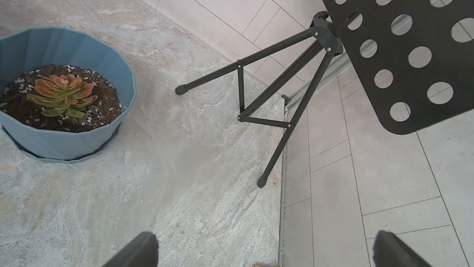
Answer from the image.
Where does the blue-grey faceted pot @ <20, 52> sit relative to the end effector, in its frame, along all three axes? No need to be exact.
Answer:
Move 29 centimetres left, 3 centimetres up and 21 centimetres forward.
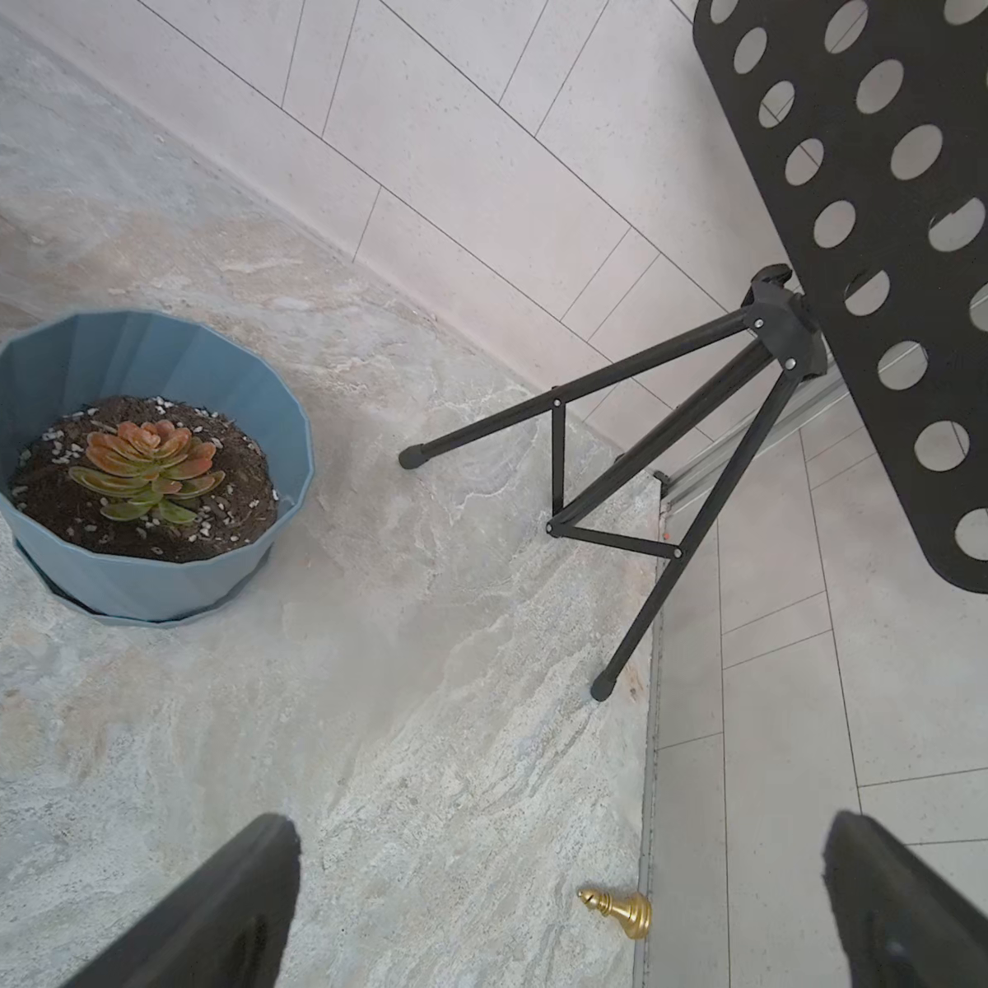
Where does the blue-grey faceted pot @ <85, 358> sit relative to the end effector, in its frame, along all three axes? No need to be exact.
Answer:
Move 25 centimetres left, 3 centimetres up and 24 centimetres forward.
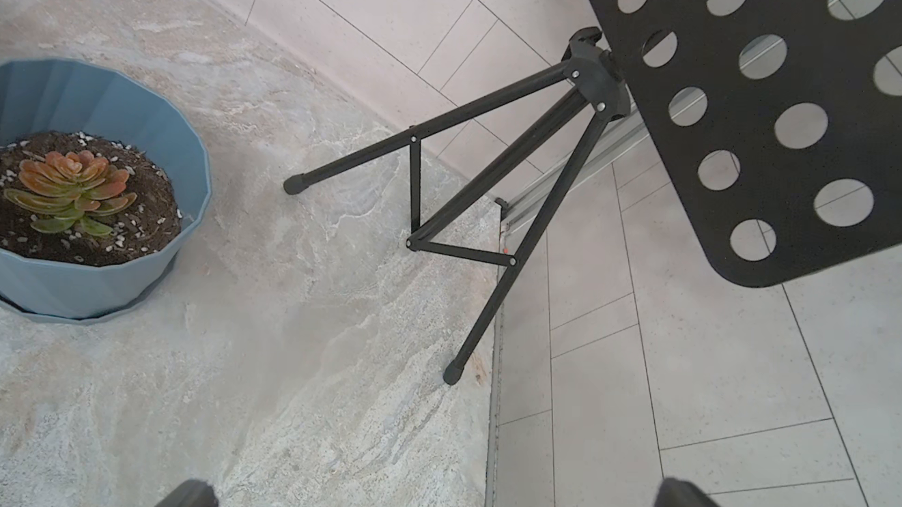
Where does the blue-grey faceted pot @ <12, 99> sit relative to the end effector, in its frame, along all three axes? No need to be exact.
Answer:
Move 27 centimetres left, 3 centimetres up and 23 centimetres forward.
